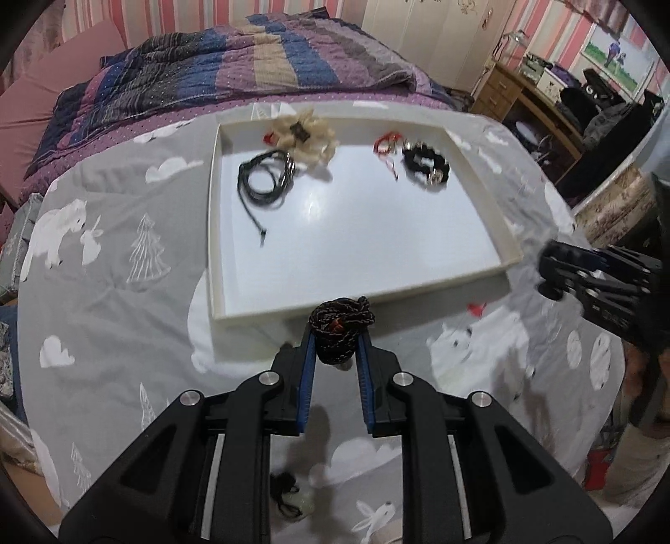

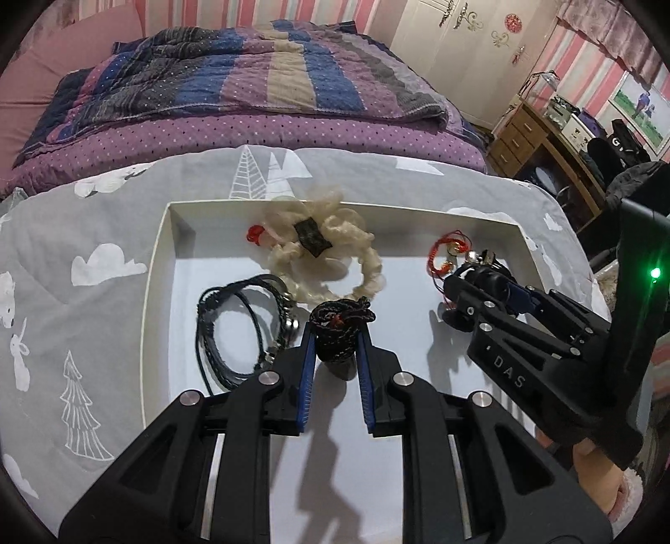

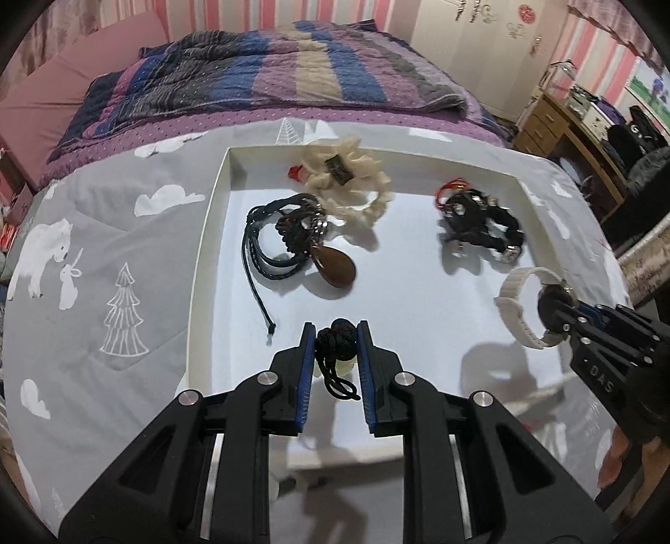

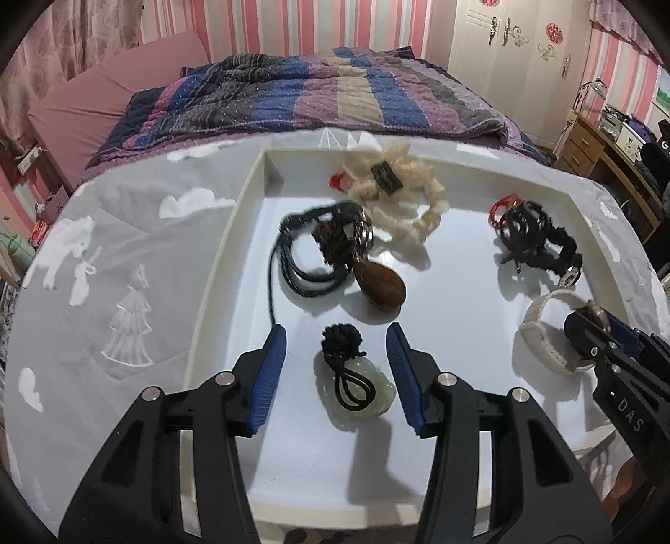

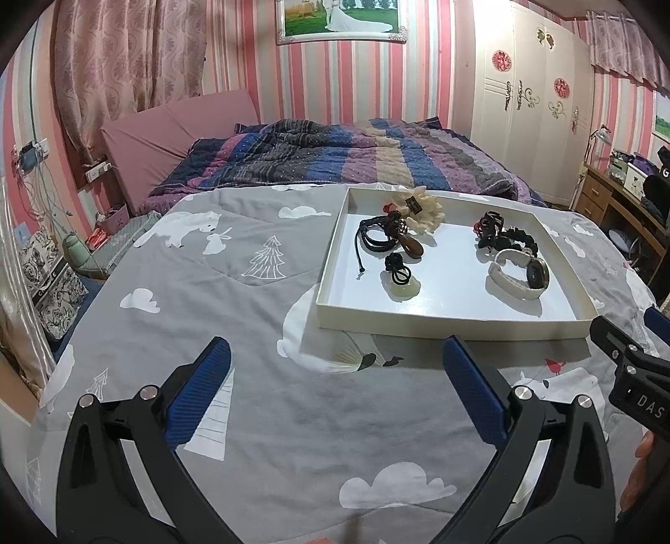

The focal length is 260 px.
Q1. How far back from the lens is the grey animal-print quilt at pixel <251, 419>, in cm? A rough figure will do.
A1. About 17 cm.

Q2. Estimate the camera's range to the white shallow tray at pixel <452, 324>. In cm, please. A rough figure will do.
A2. About 20 cm.

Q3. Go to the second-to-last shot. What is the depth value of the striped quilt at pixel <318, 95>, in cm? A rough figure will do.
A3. About 90 cm.

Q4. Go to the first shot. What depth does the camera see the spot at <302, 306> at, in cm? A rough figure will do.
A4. About 18 cm.

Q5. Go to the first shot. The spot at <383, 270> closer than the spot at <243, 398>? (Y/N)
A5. N.

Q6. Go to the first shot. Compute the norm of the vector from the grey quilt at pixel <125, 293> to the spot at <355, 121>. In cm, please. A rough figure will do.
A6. About 34 cm.

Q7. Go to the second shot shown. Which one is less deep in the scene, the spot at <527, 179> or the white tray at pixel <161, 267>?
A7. The white tray at pixel <161, 267>.

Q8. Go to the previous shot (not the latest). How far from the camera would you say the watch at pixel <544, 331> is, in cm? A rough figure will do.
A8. About 12 cm.

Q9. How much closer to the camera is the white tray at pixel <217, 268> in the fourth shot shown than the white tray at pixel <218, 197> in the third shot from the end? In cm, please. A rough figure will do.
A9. 6 cm.

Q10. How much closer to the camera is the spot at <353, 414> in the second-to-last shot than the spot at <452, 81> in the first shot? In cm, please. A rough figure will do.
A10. 199 cm.

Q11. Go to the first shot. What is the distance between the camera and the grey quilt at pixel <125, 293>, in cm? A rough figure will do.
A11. About 19 cm.

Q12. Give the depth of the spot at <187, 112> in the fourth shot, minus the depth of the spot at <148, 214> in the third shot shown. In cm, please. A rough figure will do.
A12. 70 cm.

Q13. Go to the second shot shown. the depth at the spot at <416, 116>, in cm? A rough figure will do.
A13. About 81 cm.

